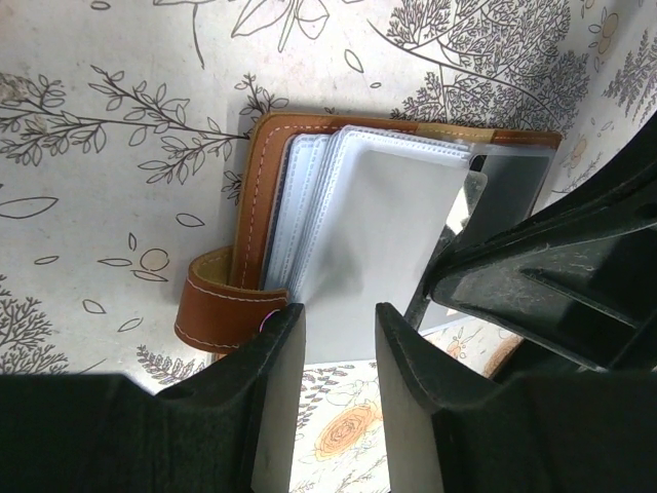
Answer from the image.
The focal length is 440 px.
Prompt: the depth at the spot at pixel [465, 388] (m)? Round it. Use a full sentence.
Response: From where the picture was taken, the spot at pixel [465, 388] is about 0.07 m away.

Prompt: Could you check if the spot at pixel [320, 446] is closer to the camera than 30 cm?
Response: yes

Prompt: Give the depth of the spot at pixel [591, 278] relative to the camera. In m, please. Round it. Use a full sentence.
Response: From where the picture was taken, the spot at pixel [591, 278] is about 0.17 m away.

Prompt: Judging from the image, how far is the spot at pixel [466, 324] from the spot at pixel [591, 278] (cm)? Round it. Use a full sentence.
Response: As the crow flies, the spot at pixel [466, 324] to the spot at pixel [591, 278] is 10 cm.

